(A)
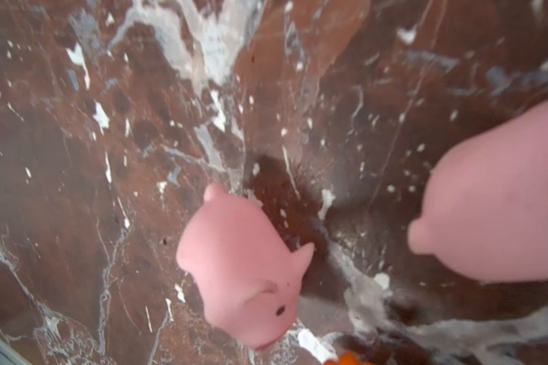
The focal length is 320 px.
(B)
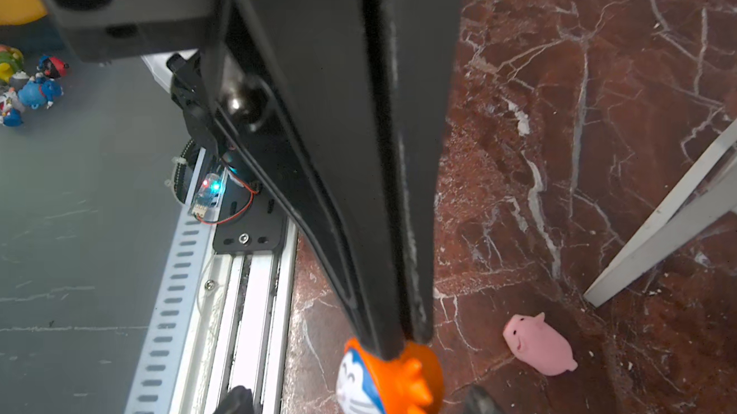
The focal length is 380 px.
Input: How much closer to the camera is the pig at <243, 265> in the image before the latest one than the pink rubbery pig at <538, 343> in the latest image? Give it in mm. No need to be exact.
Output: 184 millimetres
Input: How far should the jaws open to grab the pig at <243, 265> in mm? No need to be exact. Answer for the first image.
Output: 40 millimetres
